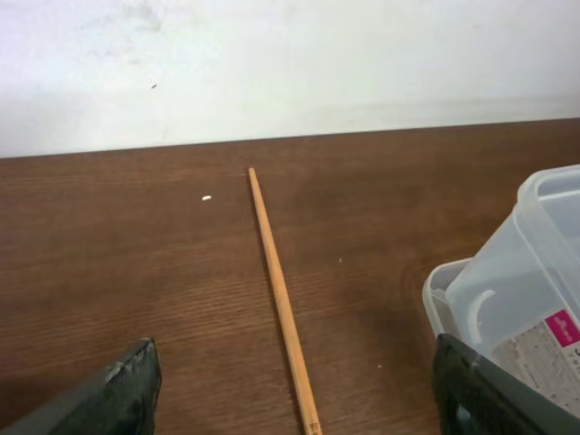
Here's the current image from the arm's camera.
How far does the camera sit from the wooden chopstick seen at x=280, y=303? approx. 233mm
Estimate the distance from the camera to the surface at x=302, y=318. approx. 232mm
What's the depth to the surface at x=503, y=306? approx. 191mm
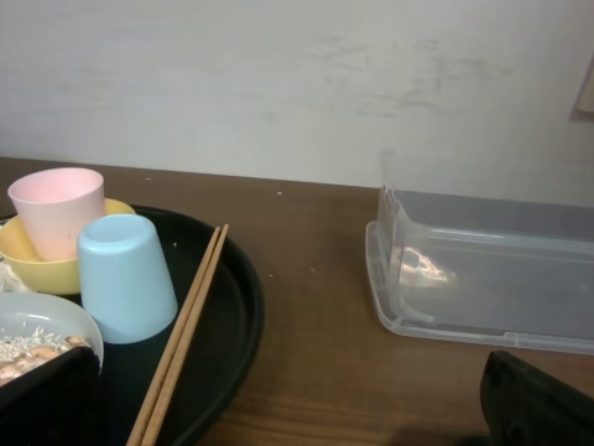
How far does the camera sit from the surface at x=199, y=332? approx. 334mm
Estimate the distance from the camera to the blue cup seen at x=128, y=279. approx. 294mm
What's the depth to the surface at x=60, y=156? approx. 640mm
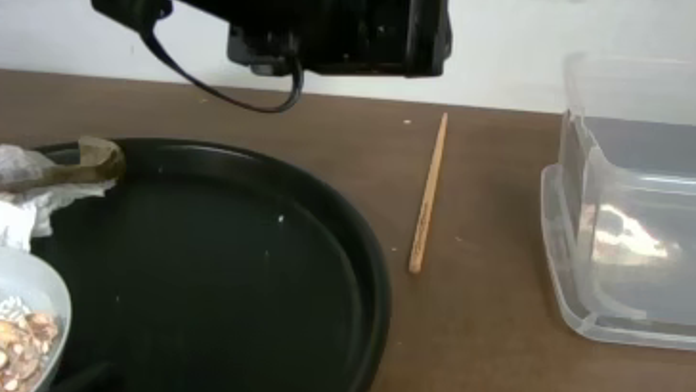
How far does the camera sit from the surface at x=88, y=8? approx. 642mm
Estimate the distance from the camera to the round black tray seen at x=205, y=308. approx. 368mm
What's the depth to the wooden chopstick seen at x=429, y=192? approx. 476mm
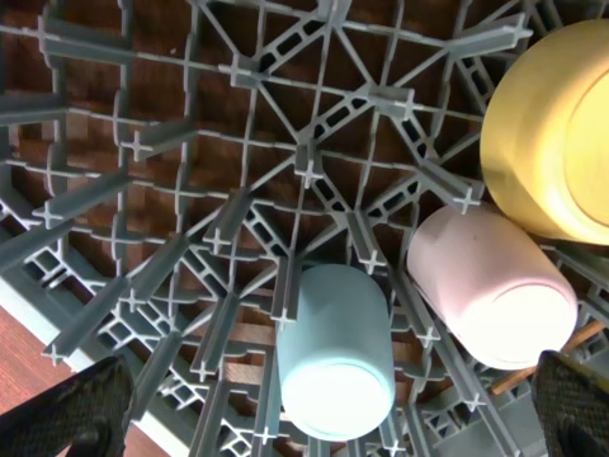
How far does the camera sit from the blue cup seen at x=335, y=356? approx. 195mm
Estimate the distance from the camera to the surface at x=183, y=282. approx. 295mm
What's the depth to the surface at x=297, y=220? approx. 269mm
